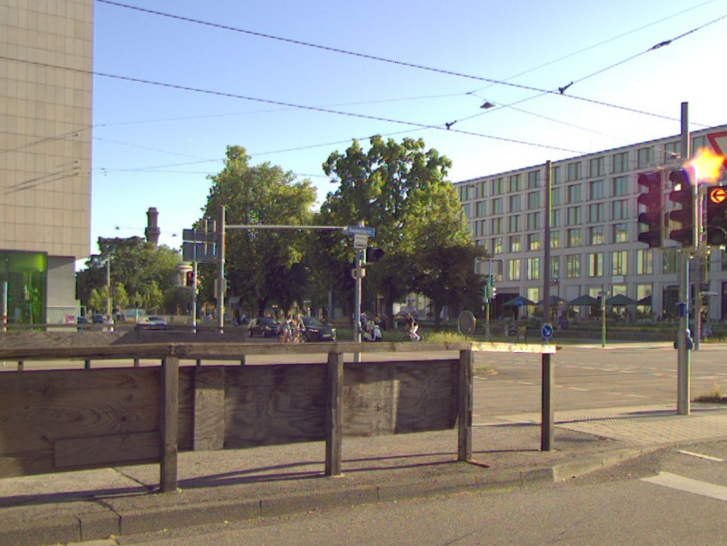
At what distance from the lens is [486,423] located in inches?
386

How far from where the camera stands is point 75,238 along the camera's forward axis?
38.3 metres

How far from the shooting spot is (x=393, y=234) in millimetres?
62692

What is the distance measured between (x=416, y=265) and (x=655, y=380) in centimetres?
4378

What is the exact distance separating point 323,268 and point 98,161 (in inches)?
1453

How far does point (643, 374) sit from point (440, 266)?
42.8 meters

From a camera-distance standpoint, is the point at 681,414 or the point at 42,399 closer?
the point at 42,399

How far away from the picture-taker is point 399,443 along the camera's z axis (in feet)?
26.2

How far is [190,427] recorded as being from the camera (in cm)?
578

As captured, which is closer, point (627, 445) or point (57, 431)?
point (57, 431)

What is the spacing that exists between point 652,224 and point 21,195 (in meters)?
33.0

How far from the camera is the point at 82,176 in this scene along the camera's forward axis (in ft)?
127

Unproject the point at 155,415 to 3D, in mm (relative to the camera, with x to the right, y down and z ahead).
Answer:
(-1547, 1011, 5683)

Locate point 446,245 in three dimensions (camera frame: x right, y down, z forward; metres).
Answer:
(6.26, -1.92, 60.32)

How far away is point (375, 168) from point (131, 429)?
59.8m

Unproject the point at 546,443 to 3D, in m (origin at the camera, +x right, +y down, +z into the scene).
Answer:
(1.90, 1.71, 8.18)

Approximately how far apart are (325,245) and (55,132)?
34.8 m

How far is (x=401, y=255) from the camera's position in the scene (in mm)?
61944

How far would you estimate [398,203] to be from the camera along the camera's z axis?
67.8 m

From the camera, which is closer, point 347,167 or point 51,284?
point 51,284

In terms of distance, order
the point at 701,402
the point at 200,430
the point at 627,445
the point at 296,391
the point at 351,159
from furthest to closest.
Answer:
1. the point at 351,159
2. the point at 701,402
3. the point at 627,445
4. the point at 296,391
5. the point at 200,430

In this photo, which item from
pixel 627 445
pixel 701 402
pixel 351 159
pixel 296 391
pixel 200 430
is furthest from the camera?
pixel 351 159

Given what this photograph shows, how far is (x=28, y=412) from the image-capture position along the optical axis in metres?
5.20
